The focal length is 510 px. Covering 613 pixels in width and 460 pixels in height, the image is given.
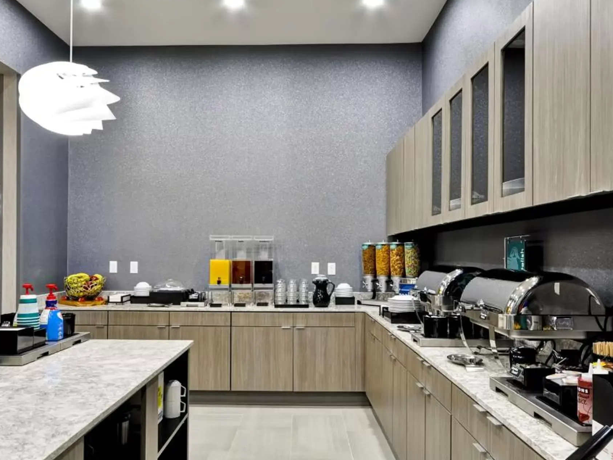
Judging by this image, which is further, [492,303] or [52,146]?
[52,146]

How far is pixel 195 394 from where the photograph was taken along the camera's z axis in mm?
4387

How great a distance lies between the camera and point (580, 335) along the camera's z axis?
5.92ft

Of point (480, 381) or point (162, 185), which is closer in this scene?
point (480, 381)

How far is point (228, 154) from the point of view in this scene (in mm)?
5022

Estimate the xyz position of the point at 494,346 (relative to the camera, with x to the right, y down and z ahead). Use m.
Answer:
(0.83, 0.52, 2.23)

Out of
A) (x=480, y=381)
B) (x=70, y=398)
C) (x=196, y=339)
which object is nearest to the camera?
(x=70, y=398)

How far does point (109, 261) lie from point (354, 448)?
299 centimetres

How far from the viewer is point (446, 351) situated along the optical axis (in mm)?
2461

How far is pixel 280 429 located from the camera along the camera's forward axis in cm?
377

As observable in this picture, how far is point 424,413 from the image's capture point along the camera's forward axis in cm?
237

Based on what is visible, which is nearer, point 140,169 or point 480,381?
point 480,381

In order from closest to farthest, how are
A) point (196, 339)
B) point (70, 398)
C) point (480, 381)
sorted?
1. point (70, 398)
2. point (480, 381)
3. point (196, 339)

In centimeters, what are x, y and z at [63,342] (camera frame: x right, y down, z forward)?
(-114, 53, 232)

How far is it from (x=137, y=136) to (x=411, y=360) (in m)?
3.64

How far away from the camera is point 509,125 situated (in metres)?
2.15

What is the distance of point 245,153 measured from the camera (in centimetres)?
502

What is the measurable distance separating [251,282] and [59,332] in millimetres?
2375

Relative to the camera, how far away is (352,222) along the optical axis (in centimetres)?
498

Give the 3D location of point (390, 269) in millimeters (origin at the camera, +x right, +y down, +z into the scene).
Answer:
(756, 363, 4602)

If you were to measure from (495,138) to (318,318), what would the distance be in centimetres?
249

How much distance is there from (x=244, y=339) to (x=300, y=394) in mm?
711

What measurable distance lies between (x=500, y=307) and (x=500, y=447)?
0.57 meters
